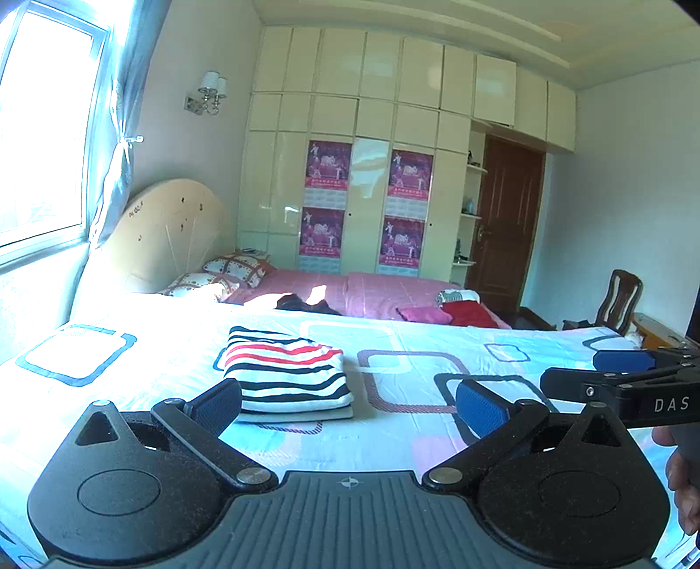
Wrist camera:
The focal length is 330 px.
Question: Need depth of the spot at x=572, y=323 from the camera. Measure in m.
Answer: The z-distance from the camera to the spot at x=572, y=323 is 2.51 m.

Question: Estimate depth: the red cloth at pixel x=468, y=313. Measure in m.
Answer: The photo places the red cloth at pixel x=468, y=313 at a depth of 1.83 m.

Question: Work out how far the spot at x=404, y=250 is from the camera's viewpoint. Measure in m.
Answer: The estimated depth of the spot at x=404, y=250 from the camera is 3.17 m.

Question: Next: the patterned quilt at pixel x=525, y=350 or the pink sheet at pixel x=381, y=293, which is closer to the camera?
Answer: Comparing the patterned quilt at pixel x=525, y=350 and the pink sheet at pixel x=381, y=293, the smaller distance from the camera belongs to the patterned quilt.

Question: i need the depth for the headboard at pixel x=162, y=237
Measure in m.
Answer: The headboard at pixel x=162, y=237 sits 1.58 m from the camera.

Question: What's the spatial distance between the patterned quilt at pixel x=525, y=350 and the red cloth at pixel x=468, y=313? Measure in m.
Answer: The distance separating the patterned quilt at pixel x=525, y=350 and the red cloth at pixel x=468, y=313 is roughly 0.96 m.

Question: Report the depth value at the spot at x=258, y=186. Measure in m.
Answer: The spot at x=258, y=186 is at a depth of 2.92 m.

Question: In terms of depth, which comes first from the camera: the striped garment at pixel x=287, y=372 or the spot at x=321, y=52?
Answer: Depth-wise, of the striped garment at pixel x=287, y=372 and the spot at x=321, y=52, the nearer is the striped garment at pixel x=287, y=372.

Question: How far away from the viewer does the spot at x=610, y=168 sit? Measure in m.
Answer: In this image, the depth of the spot at x=610, y=168 is roughly 2.29 m.

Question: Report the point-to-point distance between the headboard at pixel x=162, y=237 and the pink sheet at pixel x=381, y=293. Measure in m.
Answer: The headboard at pixel x=162, y=237 and the pink sheet at pixel x=381, y=293 sit about 1.38 m from each other.

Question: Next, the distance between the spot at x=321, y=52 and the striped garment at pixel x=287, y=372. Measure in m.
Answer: The spot at x=321, y=52 and the striped garment at pixel x=287, y=372 sit about 3.18 m from each other.

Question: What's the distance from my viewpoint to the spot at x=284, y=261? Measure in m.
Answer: The distance between the lens and the spot at x=284, y=261 is 3.18 m.

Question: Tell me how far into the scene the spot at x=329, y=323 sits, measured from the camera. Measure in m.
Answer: The camera is separated from the spot at x=329, y=323 by 0.95 m.

